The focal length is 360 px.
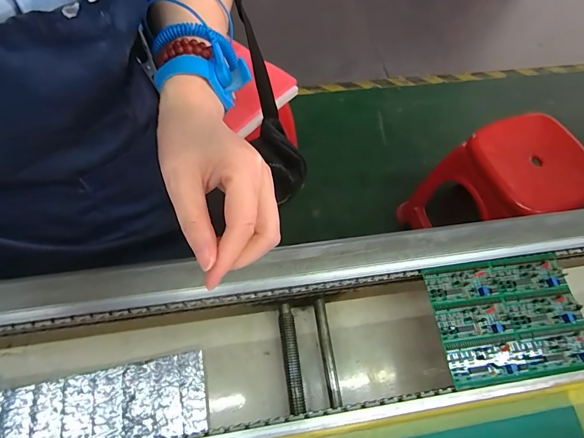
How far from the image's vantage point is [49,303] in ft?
1.26

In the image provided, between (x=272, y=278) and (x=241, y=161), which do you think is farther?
(x=272, y=278)

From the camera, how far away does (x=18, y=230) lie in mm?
393

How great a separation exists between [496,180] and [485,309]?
1.786 ft

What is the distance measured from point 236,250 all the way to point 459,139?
147.3cm

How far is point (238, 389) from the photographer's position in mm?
444

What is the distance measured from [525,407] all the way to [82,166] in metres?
0.48

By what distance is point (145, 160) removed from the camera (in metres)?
0.40

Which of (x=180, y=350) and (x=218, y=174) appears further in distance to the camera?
(x=180, y=350)

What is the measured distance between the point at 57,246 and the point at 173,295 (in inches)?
6.47

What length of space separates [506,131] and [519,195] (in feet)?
0.64

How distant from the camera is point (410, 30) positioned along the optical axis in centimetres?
195.0

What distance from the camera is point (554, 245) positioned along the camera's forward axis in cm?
41.0

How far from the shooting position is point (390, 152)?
56.21 inches

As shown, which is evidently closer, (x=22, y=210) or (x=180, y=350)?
(x=22, y=210)

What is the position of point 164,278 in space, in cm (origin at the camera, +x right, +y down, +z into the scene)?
(-13.6, 6.4, 39.5)

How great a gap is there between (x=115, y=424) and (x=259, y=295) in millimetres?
227

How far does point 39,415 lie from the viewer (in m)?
0.43

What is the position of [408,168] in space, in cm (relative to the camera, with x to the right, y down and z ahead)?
(45.8, -19.9, 138.5)

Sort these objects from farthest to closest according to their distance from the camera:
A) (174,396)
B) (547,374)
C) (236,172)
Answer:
(174,396) → (547,374) → (236,172)

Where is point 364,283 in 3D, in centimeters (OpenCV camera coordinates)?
(8.5, 7.5, 41.2)

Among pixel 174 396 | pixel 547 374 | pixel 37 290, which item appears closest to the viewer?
pixel 547 374

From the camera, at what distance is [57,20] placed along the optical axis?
18.4 centimetres
